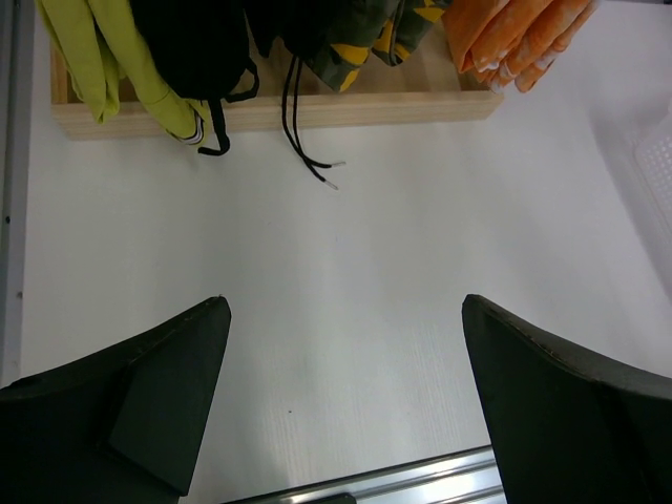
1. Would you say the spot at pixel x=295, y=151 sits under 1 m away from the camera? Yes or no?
yes
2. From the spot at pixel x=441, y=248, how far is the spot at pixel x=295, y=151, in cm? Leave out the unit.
23.3
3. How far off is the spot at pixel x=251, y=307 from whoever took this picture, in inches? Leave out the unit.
18.9
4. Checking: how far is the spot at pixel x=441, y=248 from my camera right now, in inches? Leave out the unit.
21.7
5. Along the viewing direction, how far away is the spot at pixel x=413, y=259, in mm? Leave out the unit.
537
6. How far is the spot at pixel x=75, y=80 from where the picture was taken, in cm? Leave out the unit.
31.4
